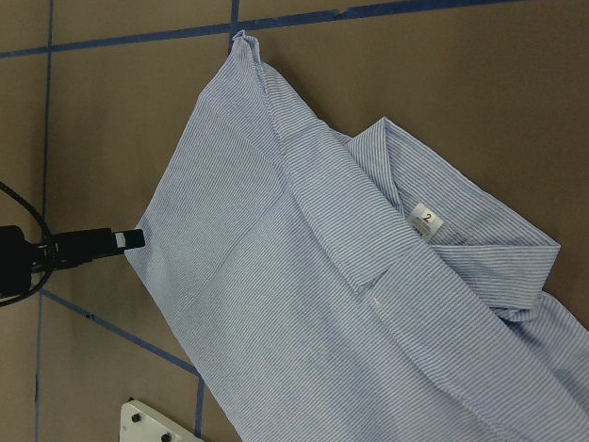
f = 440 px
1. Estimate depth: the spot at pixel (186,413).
53.8 cm
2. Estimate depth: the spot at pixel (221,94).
44.0 cm
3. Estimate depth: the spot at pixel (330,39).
39.6 cm
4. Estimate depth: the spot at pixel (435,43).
34.5 cm
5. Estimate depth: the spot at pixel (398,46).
36.2 cm
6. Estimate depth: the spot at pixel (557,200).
30.3 cm
